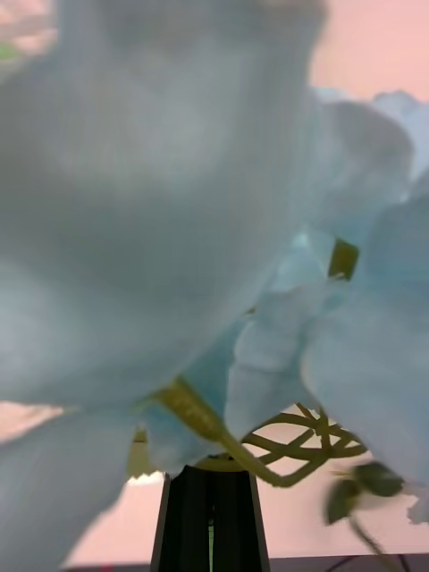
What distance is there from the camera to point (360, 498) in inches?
13.93

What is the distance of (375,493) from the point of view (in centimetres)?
34.8

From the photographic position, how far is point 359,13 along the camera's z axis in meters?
0.295

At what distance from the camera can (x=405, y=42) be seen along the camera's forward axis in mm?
294

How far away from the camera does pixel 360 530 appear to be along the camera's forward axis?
0.358 metres

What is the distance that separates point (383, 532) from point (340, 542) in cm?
4.6

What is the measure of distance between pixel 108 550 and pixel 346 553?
26.4cm

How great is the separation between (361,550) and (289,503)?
0.089m

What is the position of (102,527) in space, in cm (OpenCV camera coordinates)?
(-12.6, 27.7, 39.6)

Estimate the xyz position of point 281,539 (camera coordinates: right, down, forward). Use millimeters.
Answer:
(73, 271, 371)

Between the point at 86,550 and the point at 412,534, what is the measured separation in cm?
35.7

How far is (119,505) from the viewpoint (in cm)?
39.0

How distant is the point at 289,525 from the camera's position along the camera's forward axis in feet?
1.205

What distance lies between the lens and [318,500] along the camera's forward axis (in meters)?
0.360

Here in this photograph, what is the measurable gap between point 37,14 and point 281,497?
1.621 ft

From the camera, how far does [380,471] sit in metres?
0.342

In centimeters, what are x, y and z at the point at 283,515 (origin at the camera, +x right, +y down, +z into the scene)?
(7.5, 24.2, 36.6)
